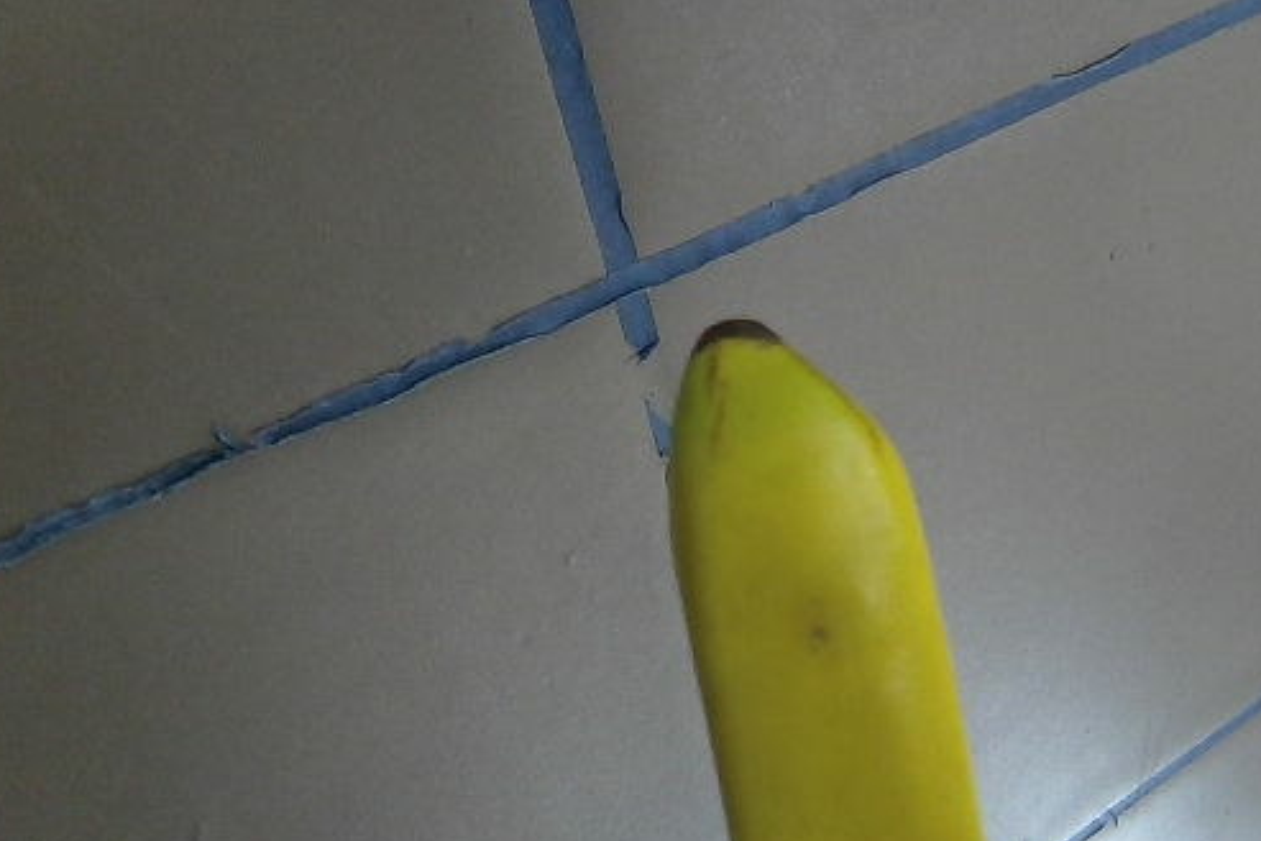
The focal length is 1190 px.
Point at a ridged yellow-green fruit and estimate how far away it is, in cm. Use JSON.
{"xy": [801, 561], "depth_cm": 14.6}
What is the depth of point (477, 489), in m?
0.335
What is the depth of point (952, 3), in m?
0.359
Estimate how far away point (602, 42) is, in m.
0.305
